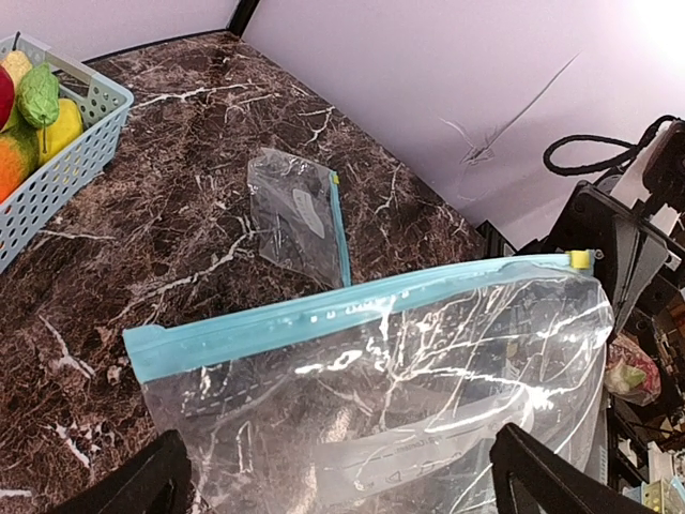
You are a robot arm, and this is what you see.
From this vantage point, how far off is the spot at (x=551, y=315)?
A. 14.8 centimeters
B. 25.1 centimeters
A
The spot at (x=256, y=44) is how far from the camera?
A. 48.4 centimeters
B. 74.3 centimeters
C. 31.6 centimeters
B
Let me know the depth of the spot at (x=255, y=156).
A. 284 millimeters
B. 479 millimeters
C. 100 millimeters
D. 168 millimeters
B
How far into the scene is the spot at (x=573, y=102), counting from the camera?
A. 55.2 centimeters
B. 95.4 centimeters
A
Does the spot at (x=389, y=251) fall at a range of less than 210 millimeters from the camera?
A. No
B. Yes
A
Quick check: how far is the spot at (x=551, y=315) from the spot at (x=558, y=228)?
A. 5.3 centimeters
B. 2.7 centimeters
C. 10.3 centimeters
C
